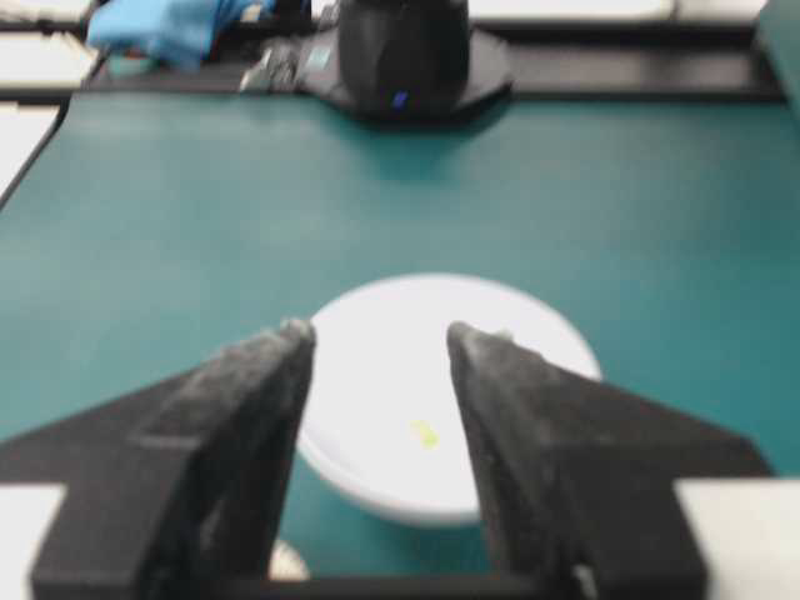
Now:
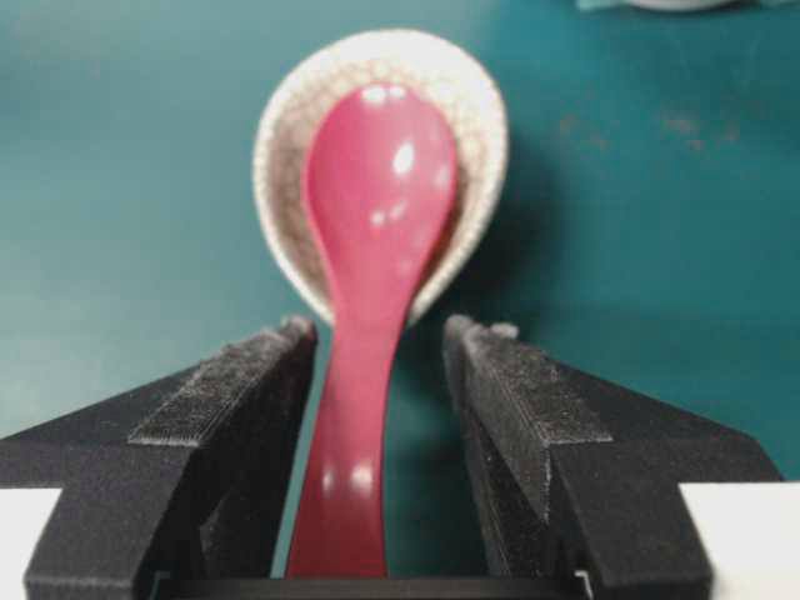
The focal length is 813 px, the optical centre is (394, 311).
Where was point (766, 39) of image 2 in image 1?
[476, 551]
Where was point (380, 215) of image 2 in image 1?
out of view
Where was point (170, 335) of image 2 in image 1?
out of view
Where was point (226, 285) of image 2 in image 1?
out of view
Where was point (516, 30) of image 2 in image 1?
[331, 531]
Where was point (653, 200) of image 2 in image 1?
out of view
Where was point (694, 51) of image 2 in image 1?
[433, 556]
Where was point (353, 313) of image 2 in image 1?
out of view
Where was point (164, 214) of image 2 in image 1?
out of view
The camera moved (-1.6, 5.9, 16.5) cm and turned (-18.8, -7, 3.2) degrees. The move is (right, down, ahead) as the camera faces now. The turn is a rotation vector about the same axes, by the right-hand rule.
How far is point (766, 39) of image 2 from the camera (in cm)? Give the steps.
Match in image 1: (476, 551)
Lens distortion: small
With the camera's turn undone = (476, 551) rotated by (18.8, 7, -3.2) degrees = (579, 272)
Disparity in y = 272 - 39 = 233 px
Pixels from centre = 272 - 311 = -39 px
Depth = (focal length * move down - pixels from centre * move ahead) / disparity = (813 * 5.9 - (-39) * 16.5) / 233 = (4796.7 - (-643.5)) / 233 = 5440.2 / 233 = 23.3 cm
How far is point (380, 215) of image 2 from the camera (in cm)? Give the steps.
Match in image 1: out of view, so can't triangulate
Depth by eye: about 19.2 cm
